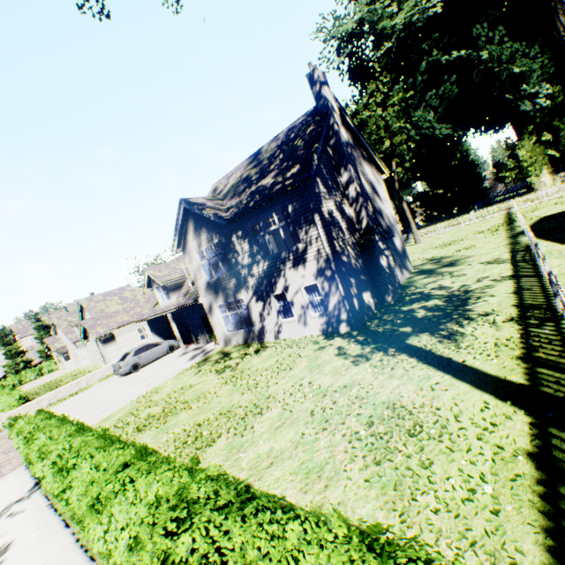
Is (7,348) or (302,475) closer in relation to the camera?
(302,475)

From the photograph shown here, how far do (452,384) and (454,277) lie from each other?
395 inches

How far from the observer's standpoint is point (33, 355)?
7062 centimetres

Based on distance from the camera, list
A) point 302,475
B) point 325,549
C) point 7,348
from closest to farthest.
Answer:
point 325,549 → point 302,475 → point 7,348

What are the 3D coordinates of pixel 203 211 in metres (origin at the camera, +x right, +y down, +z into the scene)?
(-4.24, -3.81, 15.16)

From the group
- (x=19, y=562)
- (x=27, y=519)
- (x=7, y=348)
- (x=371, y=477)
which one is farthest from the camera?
(x=7, y=348)

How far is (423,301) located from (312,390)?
740cm

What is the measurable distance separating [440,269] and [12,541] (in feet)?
67.4

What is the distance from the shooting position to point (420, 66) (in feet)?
89.7

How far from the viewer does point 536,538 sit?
10.7 ft

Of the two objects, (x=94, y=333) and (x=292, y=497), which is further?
(x=94, y=333)

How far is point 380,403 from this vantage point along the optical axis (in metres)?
6.73

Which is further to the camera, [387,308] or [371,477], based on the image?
[387,308]

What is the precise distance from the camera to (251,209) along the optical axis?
44.2 feet

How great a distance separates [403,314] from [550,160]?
67.6 m

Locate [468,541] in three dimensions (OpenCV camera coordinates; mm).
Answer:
(2286, 3187, 3475)

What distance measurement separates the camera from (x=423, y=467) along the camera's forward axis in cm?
465

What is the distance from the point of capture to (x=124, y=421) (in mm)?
11727

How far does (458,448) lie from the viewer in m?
4.73

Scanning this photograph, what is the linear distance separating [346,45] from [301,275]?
2970 centimetres

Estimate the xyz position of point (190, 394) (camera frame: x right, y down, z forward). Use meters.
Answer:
(-3.98, 4.82, 12.20)

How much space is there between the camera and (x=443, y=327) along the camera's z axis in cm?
952

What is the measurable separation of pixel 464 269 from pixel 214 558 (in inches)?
669
